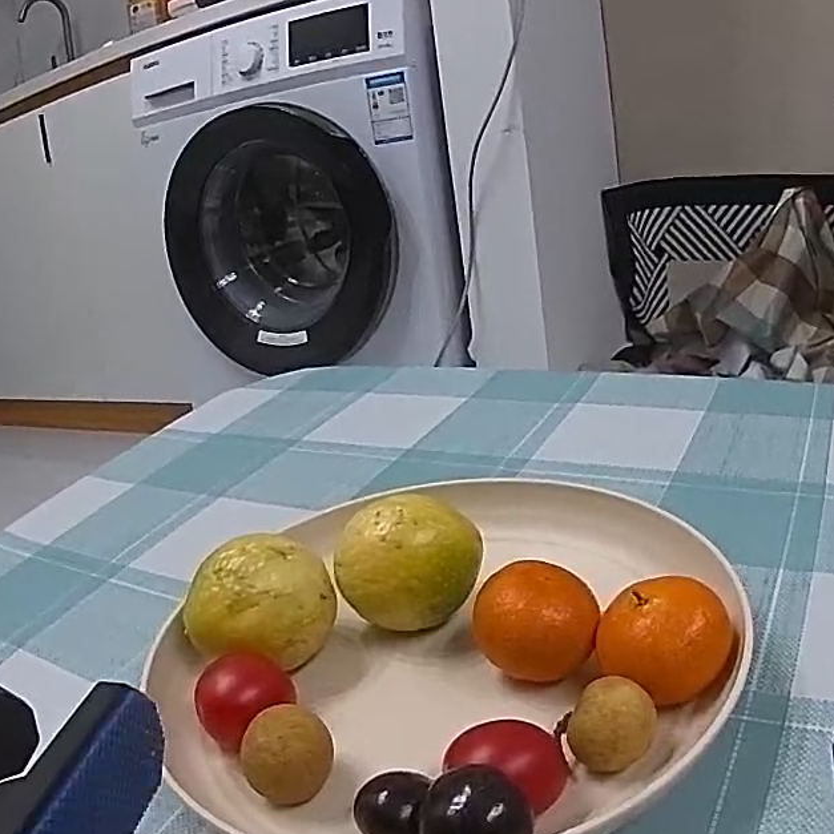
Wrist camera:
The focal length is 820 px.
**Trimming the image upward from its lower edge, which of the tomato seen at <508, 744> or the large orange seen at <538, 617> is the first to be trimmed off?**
the tomato

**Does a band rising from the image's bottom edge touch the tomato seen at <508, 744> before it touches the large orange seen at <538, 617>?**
yes

